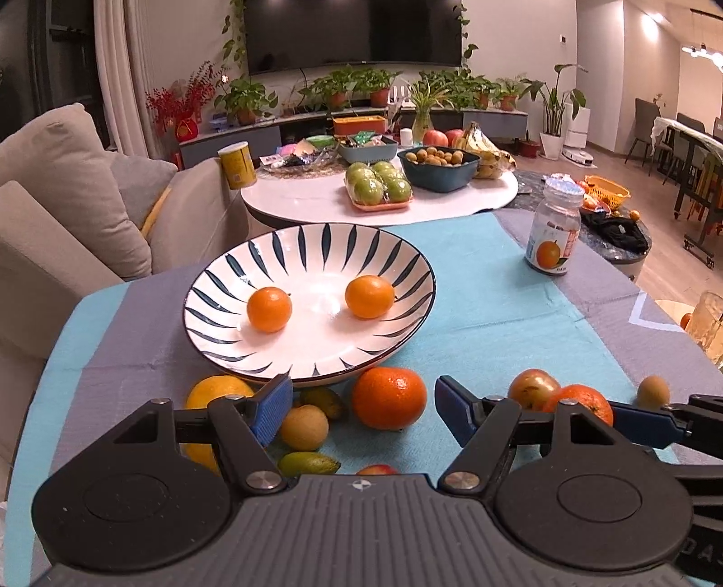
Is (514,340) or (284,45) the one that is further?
(284,45)

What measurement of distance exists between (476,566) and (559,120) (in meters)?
3.484

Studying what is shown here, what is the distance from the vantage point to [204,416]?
0.091 m

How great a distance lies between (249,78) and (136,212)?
6.233 ft

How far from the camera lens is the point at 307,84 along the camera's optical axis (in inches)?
80.00

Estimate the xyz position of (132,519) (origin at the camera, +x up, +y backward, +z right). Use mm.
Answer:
(-38, -40, -40)

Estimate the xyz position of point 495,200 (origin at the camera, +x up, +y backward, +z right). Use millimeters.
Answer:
(233, -710, 307)

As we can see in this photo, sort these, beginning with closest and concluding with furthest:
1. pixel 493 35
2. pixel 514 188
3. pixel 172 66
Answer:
pixel 514 188 < pixel 172 66 < pixel 493 35

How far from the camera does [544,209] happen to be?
267 mm

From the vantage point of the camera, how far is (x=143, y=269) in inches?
20.74

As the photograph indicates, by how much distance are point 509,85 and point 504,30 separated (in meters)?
0.548

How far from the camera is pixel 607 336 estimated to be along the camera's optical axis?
0.221 meters

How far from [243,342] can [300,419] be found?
0.088 m

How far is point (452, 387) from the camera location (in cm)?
12.8

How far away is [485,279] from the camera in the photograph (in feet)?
0.943

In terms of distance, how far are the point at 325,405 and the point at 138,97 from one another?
2410 millimetres

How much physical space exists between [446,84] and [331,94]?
89.5 cm

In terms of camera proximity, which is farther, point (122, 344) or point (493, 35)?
point (493, 35)

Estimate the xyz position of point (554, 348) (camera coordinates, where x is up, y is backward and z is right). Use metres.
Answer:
(-0.034, -0.218, 0.141)

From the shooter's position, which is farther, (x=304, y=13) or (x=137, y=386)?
(x=304, y=13)

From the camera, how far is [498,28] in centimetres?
198.8

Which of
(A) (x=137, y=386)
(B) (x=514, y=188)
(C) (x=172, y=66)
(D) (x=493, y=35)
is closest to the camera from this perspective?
(A) (x=137, y=386)

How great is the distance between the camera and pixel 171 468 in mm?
56
